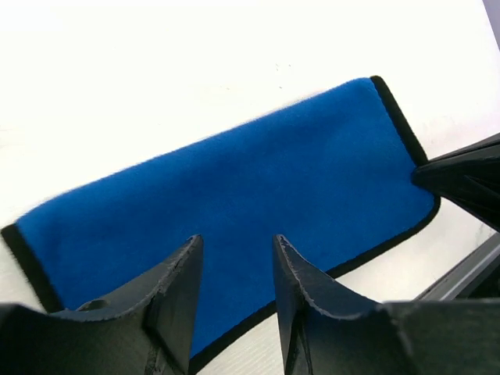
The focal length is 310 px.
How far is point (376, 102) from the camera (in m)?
0.241
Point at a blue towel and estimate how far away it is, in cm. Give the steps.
Pixel: (315, 172)
Endpoints: (194, 144), (262, 318)
Size in pixels = sqrt((262 - 194)^2 + (318 - 144)^2) = 187 px
True size ≈ 14.0 cm
Distance = focal length * true size / size in pixels = 310 * 14.0 / 187 = 23.2 cm
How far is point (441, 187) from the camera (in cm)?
20.8
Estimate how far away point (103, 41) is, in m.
0.214
